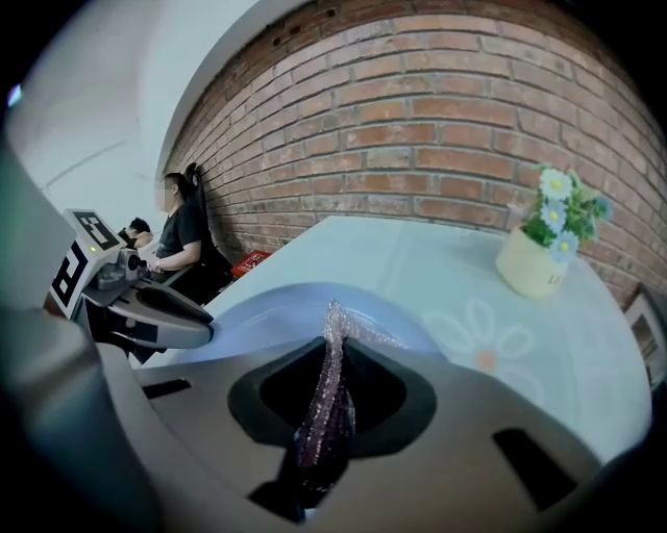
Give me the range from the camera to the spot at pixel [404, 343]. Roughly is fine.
About 12 cm
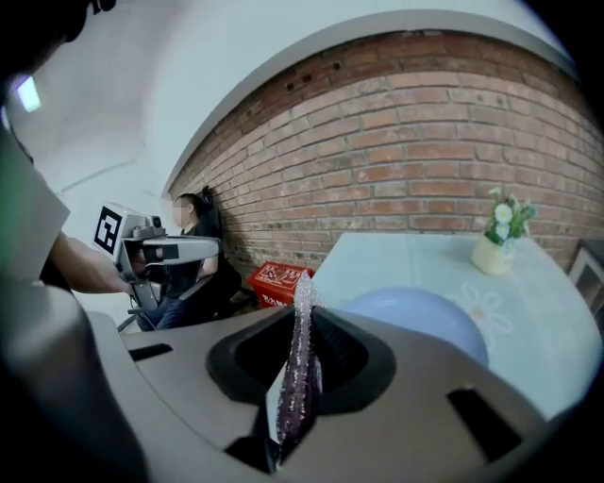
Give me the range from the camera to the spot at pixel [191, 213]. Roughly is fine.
About 84 cm
